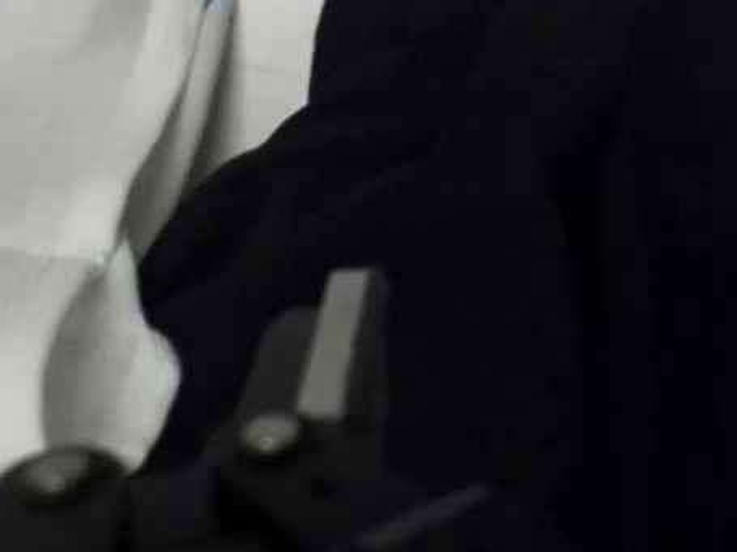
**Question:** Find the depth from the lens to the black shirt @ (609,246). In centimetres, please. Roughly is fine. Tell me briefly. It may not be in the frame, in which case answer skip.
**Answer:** Estimated at 31 cm.

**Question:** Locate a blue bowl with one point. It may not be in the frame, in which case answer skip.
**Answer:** skip

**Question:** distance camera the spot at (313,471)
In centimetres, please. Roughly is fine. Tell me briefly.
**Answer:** Approximately 11 cm.

